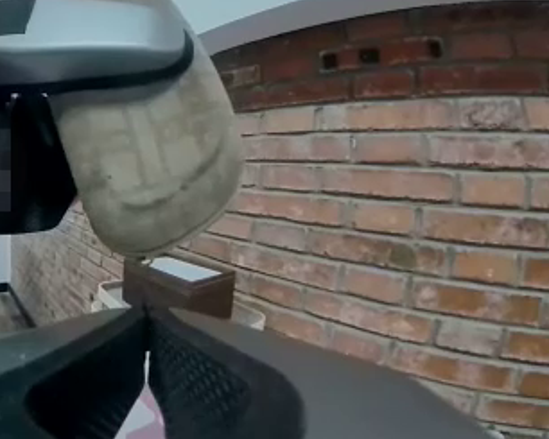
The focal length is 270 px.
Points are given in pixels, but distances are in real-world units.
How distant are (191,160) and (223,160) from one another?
0.049 feet

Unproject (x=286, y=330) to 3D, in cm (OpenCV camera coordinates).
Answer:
(3.3, 22.8, 58.1)

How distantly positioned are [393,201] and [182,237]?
453 millimetres

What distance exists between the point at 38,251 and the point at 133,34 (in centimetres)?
174.3

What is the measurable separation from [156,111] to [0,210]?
0.332 feet

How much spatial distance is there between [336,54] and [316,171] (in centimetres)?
23.3

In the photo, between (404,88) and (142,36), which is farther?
(404,88)

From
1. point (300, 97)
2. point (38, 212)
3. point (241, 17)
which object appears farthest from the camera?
point (300, 97)

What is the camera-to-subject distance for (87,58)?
7.8cm

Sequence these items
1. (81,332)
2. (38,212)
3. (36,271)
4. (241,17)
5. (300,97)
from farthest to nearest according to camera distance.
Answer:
1. (36,271)
2. (300,97)
3. (241,17)
4. (38,212)
5. (81,332)

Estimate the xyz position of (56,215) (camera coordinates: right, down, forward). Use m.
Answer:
(-0.120, 0.002, 0.119)

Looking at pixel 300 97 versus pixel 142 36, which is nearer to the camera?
pixel 142 36

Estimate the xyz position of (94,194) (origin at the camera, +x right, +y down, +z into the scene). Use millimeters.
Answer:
(-73, -9, 95)

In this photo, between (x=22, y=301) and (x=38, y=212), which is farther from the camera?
(x=22, y=301)

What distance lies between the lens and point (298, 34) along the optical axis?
529 millimetres

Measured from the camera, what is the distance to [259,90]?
0.580 meters

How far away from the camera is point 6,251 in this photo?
1.564m

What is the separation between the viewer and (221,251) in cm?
64.2

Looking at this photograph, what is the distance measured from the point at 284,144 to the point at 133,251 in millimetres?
498

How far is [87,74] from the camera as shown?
0.083 m

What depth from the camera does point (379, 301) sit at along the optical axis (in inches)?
20.05

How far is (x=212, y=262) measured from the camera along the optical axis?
0.654 meters

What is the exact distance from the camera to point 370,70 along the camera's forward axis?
487mm
